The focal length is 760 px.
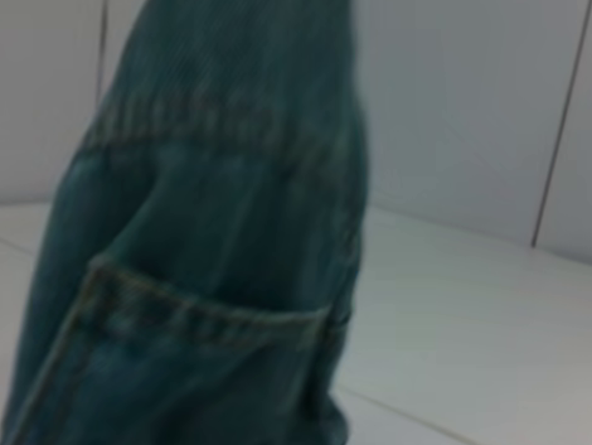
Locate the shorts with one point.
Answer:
(200, 328)

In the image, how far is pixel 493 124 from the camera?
3.367 ft

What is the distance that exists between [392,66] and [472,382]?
68.5cm

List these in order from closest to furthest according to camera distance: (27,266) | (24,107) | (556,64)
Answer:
1. (27,266)
2. (24,107)
3. (556,64)

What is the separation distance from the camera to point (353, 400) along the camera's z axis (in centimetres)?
45.4

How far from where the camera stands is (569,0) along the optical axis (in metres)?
0.96

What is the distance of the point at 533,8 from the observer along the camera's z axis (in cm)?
98.5

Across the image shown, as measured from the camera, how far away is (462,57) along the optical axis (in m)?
1.04

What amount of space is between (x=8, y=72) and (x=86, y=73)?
97mm

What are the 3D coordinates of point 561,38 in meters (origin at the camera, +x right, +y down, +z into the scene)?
(0.327, -0.227, 0.967)

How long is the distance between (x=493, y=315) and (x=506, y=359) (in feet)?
0.38

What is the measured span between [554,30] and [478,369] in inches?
23.00

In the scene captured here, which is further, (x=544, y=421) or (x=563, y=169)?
(x=563, y=169)

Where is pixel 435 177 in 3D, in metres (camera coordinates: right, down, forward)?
(0.196, -0.064, 1.084)

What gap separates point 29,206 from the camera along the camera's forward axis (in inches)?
33.47

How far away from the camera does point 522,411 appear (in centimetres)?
47.5

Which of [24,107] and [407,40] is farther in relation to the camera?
[407,40]

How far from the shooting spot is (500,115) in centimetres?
101.9
